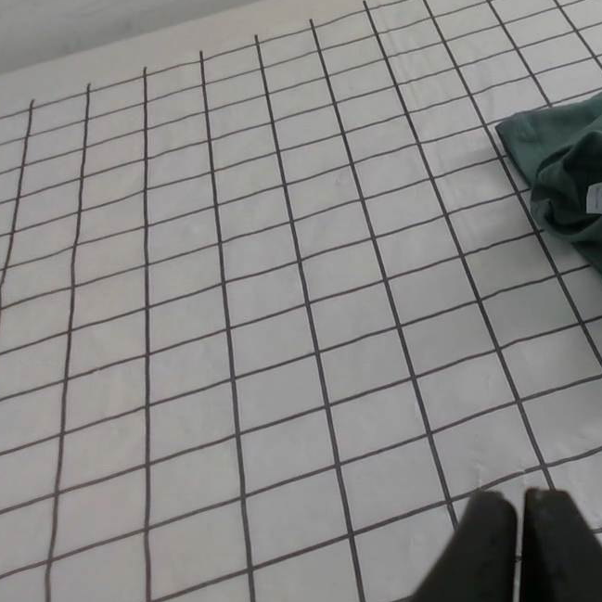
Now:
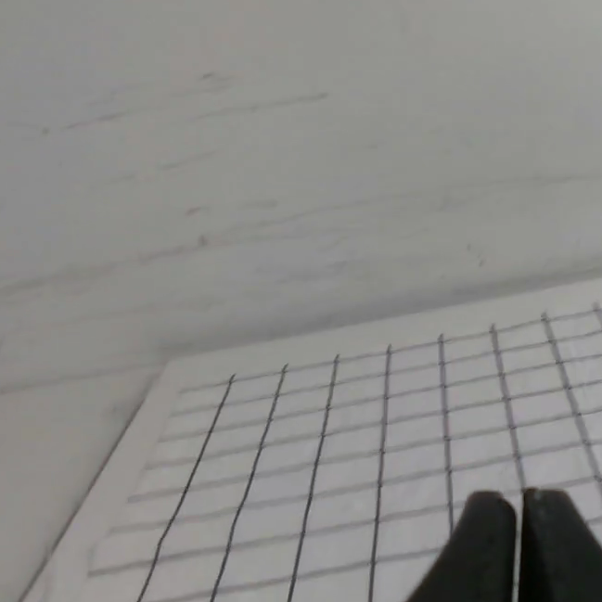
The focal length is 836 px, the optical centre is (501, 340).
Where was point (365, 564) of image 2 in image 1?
[215, 286]
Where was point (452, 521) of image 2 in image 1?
[294, 234]
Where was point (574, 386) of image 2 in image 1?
[402, 83]
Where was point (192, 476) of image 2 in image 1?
[14, 220]
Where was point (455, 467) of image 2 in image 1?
[291, 181]
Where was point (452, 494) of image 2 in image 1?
[291, 211]
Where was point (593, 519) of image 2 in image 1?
[428, 217]
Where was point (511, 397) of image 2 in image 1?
[339, 100]
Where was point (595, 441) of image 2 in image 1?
[426, 140]
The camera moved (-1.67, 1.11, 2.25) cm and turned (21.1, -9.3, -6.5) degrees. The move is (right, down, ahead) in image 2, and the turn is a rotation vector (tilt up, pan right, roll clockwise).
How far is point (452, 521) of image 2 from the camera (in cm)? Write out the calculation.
In image 1: (294, 234)
Lens distortion: small
Corrected for the turn = (294, 234) rotated by (-21.1, 9.3, 6.5) degrees = (428, 530)
Shift in x = 428 - 452 = -24 px
Pixels from centre = 428 - 501 = -73 px
Depth = (focal length × move right - pixels from centre × move ahead) / shift = (836 × (-1.67) - (-73) × 2.25) / (-24) = (-1396.12 - (-164.25)) / (-24) = -1231.87 / (-24) = 51.3 cm
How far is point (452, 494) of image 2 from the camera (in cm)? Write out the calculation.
In image 1: (291, 211)
Lens distortion: small
Corrected for the turn = (291, 211) rotated by (-21.1, 9.3, 6.5) degrees = (429, 507)
Shift in x = 429 - 452 = -23 px
Pixels from centre = 429 - 501 = -72 px
Depth = (focal length × move right - pixels from centre × move ahead) / shift = (836 × (-1.67) - (-72) × 2.25) / (-23) = (-1396.12 - (-162)) / (-23) = -1234.12 / (-23) = 53.7 cm
